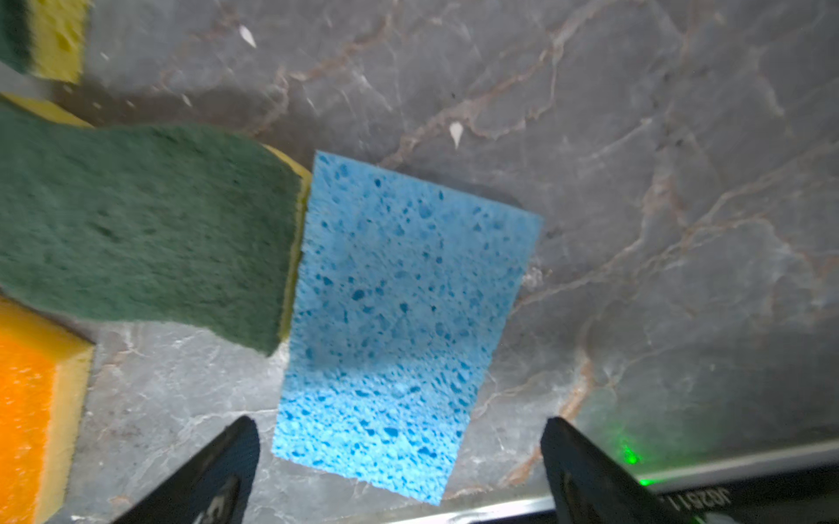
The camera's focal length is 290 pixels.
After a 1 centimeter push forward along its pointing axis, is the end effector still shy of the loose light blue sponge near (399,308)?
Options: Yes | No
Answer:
Yes
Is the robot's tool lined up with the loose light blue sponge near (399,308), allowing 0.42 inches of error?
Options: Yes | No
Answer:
No
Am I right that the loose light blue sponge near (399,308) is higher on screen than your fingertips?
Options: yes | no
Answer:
yes
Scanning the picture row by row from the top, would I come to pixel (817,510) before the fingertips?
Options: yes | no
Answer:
no
